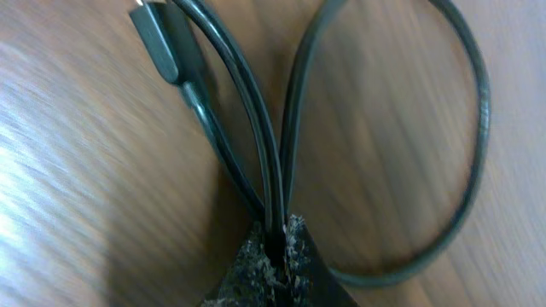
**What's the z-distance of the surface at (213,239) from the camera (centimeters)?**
9.6

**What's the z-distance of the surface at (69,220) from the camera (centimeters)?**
7.5

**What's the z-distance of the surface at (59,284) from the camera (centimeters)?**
7.5

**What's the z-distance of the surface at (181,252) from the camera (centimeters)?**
9.1

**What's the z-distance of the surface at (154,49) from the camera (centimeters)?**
7.8

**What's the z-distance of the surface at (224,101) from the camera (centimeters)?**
9.2

